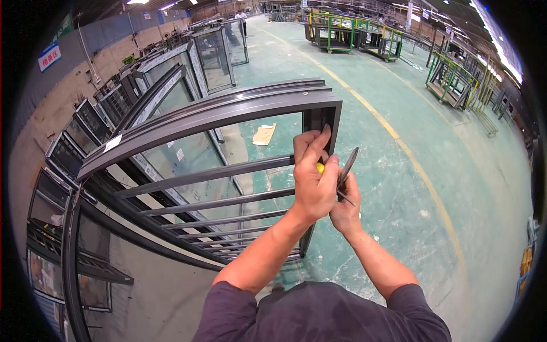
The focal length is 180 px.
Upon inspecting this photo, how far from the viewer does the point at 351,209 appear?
0.335 metres

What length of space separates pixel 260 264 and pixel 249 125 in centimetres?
213.7

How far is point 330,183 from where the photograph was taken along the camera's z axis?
10.15 inches

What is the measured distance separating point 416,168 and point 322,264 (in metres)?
1.649

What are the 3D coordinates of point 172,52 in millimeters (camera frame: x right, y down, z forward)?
(-865, -1050, 979)

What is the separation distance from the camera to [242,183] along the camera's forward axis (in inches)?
66.67

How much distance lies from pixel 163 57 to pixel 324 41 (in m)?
4.190

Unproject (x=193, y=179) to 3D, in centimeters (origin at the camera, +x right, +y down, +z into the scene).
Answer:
(-18.8, 0.2, 36.6)

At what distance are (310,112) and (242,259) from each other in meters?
0.300

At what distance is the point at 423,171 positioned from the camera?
1.646 metres

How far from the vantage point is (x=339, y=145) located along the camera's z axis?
5.969ft

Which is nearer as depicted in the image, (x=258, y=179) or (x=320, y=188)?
(x=320, y=188)

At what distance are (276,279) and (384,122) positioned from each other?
7.365 feet

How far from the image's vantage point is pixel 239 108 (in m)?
0.233

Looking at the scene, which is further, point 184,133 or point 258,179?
point 258,179

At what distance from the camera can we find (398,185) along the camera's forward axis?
5.257 feet

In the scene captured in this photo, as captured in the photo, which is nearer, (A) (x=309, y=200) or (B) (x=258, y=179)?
(A) (x=309, y=200)

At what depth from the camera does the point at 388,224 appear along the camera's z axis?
4.671 feet

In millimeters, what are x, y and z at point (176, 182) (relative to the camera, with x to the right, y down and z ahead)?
(-234, 8, 361)

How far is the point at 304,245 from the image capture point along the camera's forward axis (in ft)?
3.760

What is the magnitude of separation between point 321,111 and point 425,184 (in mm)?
2178
